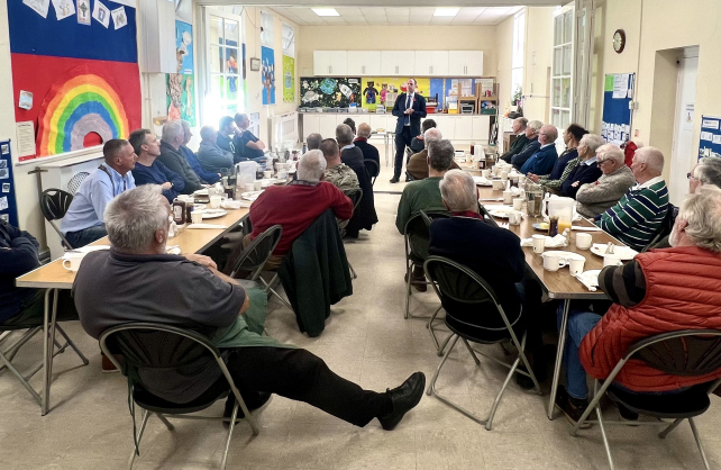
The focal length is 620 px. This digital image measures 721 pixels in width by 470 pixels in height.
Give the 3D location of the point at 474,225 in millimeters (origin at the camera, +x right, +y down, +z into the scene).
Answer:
(512, -44, 2789)

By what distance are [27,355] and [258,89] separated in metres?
8.55

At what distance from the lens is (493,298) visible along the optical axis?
2.70 metres

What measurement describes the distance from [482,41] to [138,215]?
1389cm

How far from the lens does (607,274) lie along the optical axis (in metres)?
2.33

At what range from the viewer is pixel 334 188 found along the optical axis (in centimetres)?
394

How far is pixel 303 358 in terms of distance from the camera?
8.13ft

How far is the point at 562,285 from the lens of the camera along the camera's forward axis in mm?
2683

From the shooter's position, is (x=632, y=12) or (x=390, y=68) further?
(x=390, y=68)

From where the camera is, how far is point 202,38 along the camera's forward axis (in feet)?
27.0

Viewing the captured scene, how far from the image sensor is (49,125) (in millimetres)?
5207

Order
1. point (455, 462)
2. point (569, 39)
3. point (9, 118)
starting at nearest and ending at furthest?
point (455, 462), point (9, 118), point (569, 39)

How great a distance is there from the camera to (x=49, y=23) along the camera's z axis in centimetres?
514

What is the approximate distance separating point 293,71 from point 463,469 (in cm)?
1329

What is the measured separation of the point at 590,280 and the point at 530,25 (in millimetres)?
9489

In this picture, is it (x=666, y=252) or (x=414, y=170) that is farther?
(x=414, y=170)

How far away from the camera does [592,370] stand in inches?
94.1

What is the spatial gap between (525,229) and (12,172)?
12.5 ft

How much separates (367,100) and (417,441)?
43.1 ft

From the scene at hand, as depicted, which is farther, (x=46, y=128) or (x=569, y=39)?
(x=569, y=39)

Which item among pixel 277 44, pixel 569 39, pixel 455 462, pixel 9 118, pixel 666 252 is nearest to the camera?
pixel 666 252

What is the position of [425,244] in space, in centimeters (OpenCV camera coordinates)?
(42, 6, 406)

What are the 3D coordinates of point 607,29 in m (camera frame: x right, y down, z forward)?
(3.01, -2.50, 7.48)
